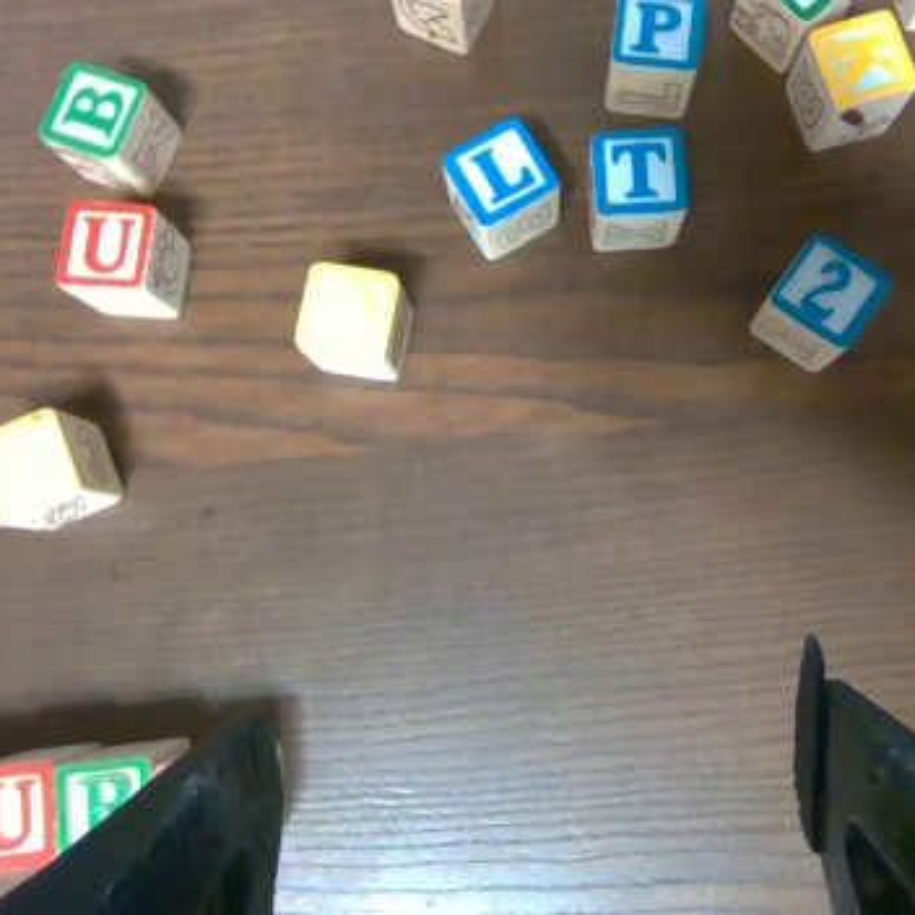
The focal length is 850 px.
[request] On the image's horizontal axis, does the yellow-faced cube seen at (48,476) fall left or right of the blue-faced cube seen at (497,172)?
[reply] left
[request] Would the fingertips go beyond being level with the yellow-faced cube seen at (48,476) if the gripper moved 40 centimetres the way it points? Return a boolean.
[reply] true
[request] vertically in the picture, does the blue-faced cube seen at (497,172) go down or up to reach the yellow-faced cube seen at (48,476)?
[reply] down
